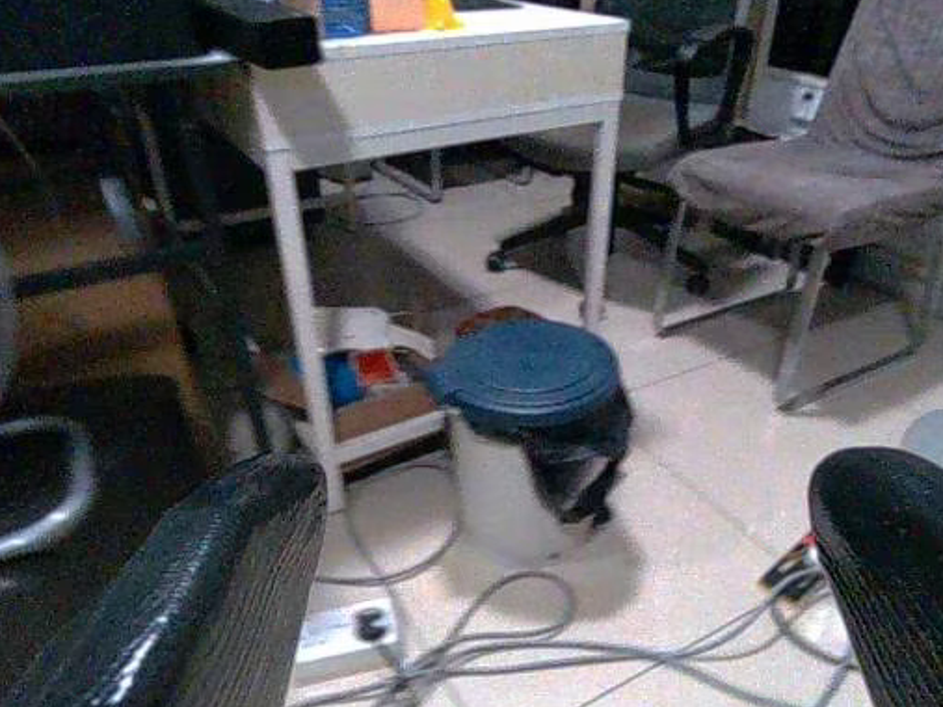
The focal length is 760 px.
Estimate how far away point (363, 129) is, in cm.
95.9
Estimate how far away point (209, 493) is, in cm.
8.1
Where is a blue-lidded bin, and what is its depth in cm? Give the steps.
Pixel: (345, 21)
Edges: (323, 5), (369, 1)
Span in the image = √((369 − 323)² + (5 − 1)²) = 46 px
Real span ≈ 5.8 cm
Distance from the camera = focal length × real span / span in the image = 760 × 5.8 / 46 = 95.8 cm
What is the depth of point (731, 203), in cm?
141.6
